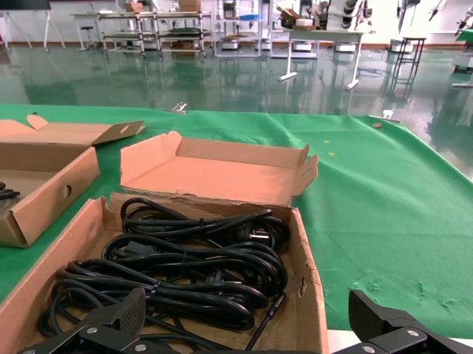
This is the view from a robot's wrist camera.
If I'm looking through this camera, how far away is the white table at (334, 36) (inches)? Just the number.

108.7

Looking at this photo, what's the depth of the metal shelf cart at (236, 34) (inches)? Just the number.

185.1

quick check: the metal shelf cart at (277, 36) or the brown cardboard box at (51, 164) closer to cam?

brown cardboard box

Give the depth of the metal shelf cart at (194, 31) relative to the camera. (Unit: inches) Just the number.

183.3

